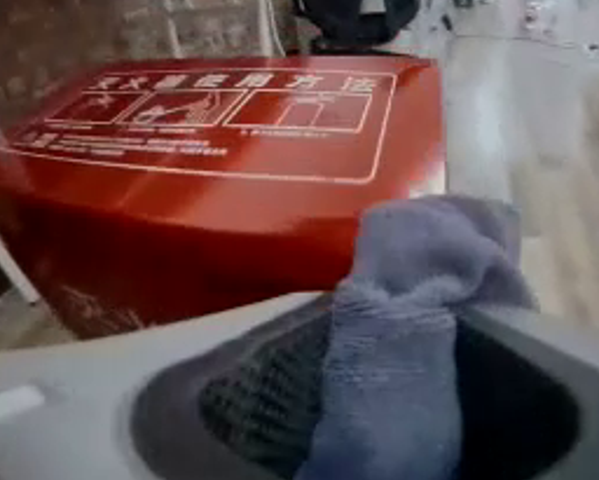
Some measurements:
the blue knitted cloth located at (387, 403) depth value (centimeters) = 9.8
farther one between pixel (122, 195) and pixel (567, 59) = pixel (567, 59)
Distance (pixel (122, 195), the blue knitted cloth located at (387, 403)) (centimeters) = 14.6
pixel (497, 179) → pixel (370, 326) length (centimeters) = 102.0
greater camera distance (pixel (497, 179), pixel (303, 155)) = pixel (497, 179)
measured depth of pixel (480, 179) (centimeters) = 94.6
line length pixel (305, 50) to pixel (303, 155) (centimeters) = 211.8
